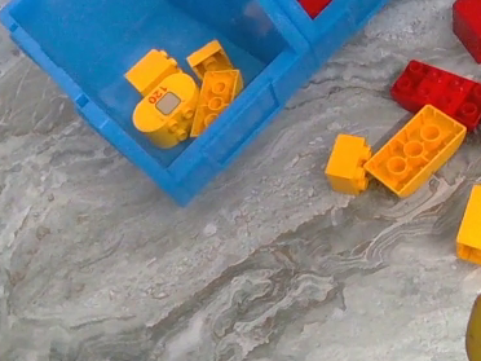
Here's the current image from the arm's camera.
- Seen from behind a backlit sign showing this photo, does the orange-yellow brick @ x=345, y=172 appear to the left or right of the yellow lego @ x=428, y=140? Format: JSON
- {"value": "right"}
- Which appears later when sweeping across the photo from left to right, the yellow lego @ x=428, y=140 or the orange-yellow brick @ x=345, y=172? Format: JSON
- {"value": "the yellow lego"}
